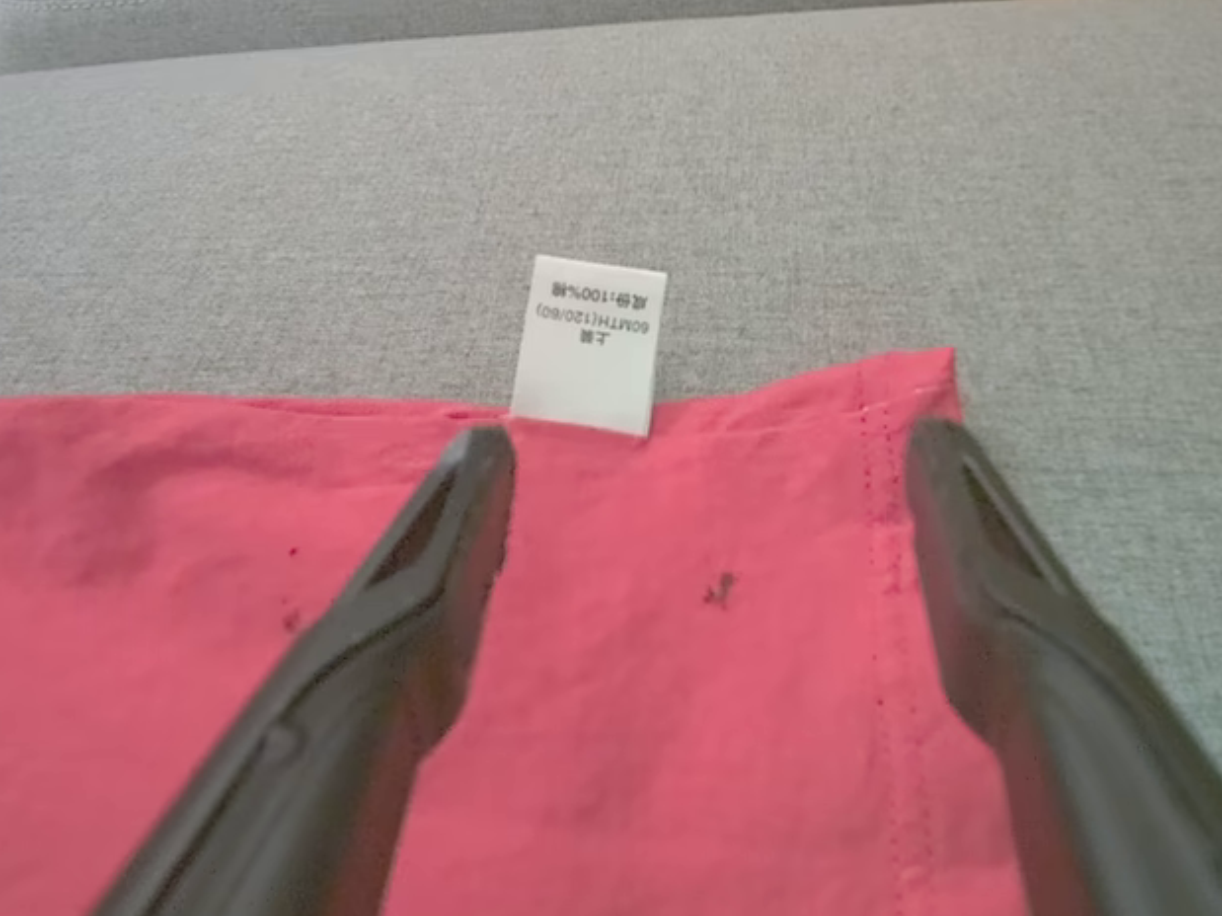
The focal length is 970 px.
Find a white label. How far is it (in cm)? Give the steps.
Pixel: (591, 346)
Endpoints: (523, 333), (657, 356)
Size in pixels = √((657 − 523)² + (356 − 333)²) = 136 px
True size ≈ 2.8 cm
Distance from the camera = focal length × true size / size in pixels = 970 × 2.8 / 136 = 20.0 cm
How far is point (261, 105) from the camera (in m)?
0.313
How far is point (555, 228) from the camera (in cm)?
24.0
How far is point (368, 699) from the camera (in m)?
0.073
